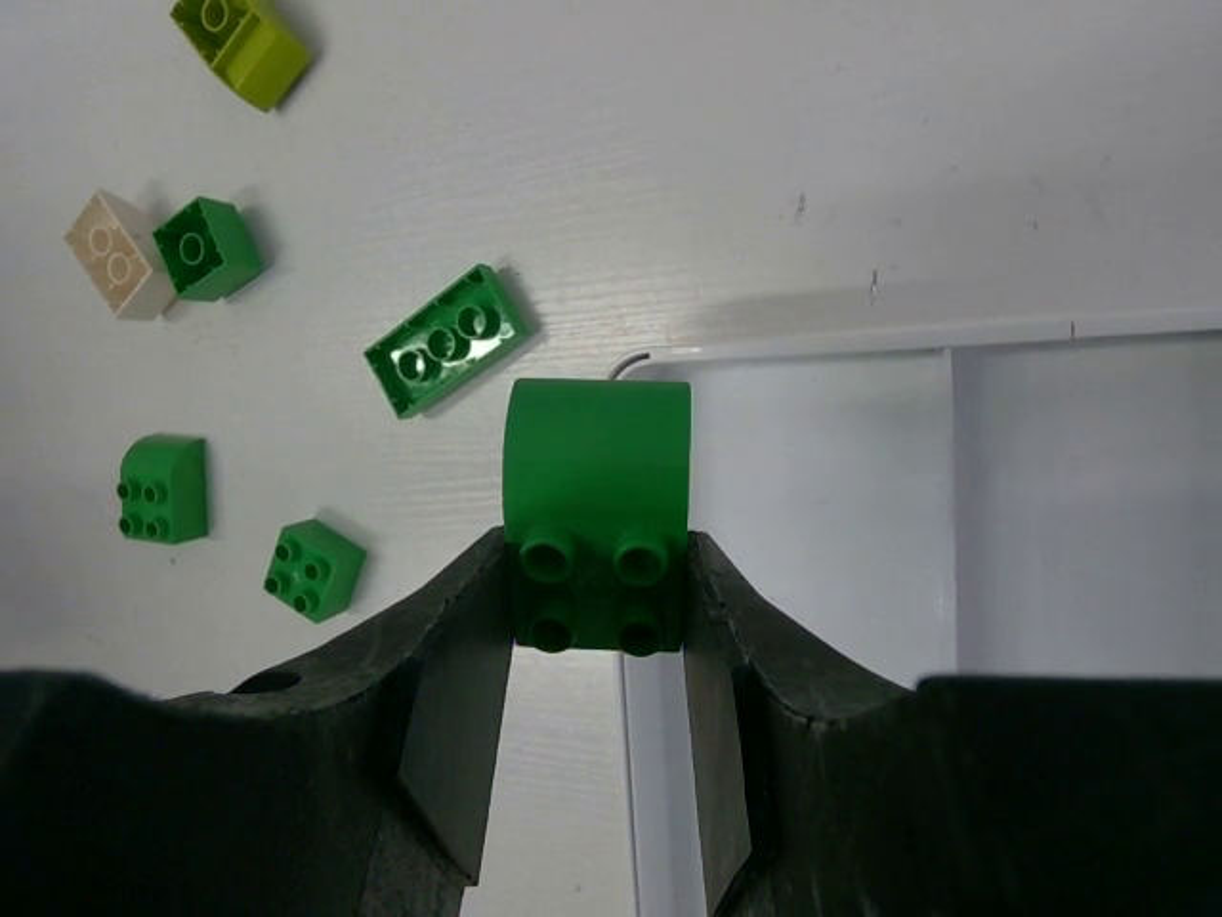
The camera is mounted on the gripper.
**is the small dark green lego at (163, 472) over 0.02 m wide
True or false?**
true

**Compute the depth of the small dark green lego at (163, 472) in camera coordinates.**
approx. 33.4 cm

